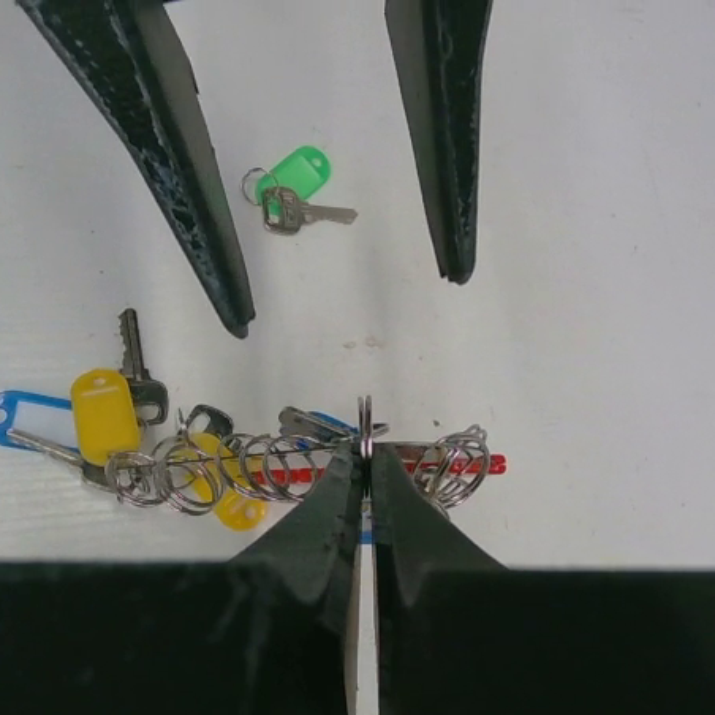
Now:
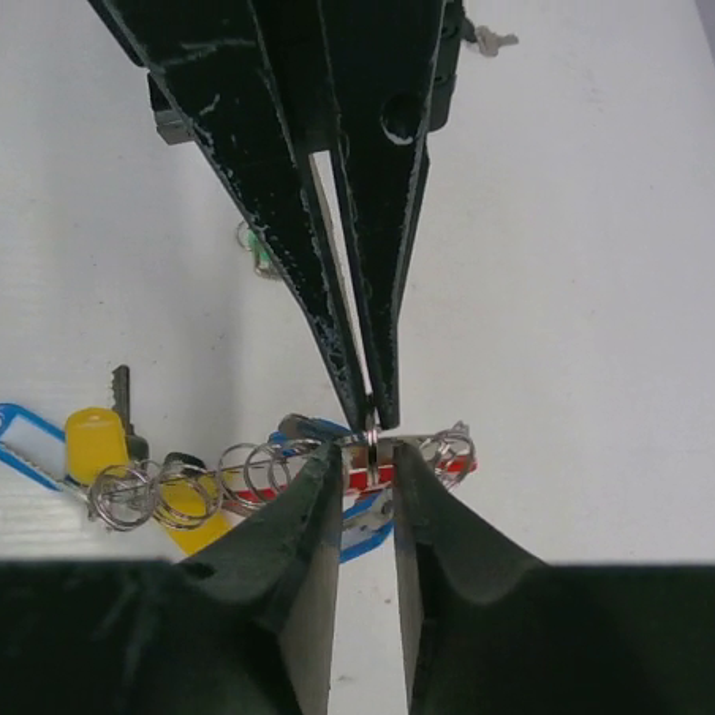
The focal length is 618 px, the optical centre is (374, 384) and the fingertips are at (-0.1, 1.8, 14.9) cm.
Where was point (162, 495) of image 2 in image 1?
[172, 479]
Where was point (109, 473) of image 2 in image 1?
[121, 456]
